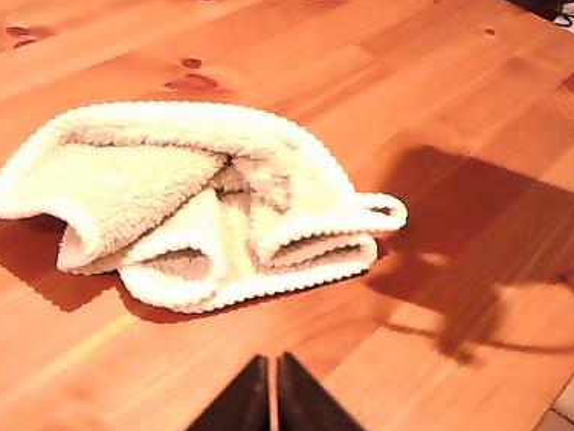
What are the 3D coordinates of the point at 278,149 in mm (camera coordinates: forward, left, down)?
(400, 5, -39)

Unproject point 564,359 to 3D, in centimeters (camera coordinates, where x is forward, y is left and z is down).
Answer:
(38.2, -15.0, 7.9)

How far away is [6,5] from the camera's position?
53.9cm

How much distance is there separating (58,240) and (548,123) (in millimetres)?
386

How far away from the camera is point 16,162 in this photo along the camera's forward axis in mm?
379

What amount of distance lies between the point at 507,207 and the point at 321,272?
157 millimetres

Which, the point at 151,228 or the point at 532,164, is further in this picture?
the point at 532,164

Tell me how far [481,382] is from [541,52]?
38.5 cm

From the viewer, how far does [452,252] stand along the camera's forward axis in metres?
0.427

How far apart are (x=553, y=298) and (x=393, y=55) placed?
0.262m

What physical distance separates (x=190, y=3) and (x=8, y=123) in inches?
8.53

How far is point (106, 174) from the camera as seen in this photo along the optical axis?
373 millimetres

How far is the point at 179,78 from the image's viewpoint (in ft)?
1.671

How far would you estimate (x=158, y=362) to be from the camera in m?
0.332

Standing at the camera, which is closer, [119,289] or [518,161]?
[119,289]

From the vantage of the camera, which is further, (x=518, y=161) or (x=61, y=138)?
(x=518, y=161)

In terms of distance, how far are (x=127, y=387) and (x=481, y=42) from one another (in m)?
0.468

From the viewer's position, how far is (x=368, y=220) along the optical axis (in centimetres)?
38.9

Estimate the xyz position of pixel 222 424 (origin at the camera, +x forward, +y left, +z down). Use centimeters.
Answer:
(10.0, 1.0, 3.1)

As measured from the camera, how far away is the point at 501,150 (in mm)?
515

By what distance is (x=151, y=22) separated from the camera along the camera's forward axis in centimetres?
55.9
